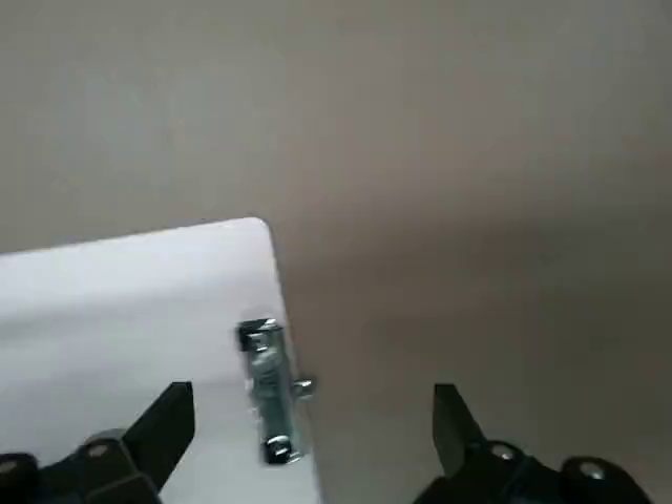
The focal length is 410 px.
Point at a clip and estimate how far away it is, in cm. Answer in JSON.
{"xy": [268, 391], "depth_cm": 25.7}
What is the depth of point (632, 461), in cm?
26.1
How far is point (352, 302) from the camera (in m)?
0.246
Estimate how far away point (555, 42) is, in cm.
21.7
